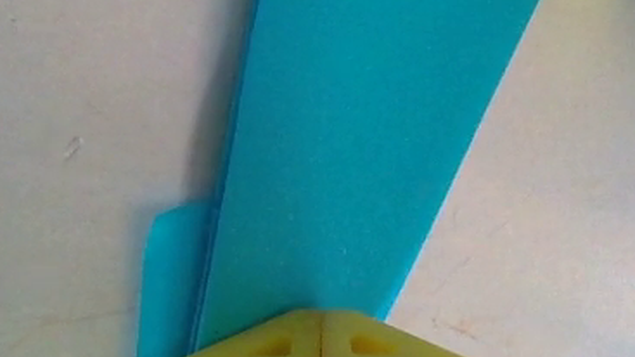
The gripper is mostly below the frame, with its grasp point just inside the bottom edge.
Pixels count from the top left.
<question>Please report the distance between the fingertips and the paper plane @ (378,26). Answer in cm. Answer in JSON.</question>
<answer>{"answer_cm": 4.5}</answer>
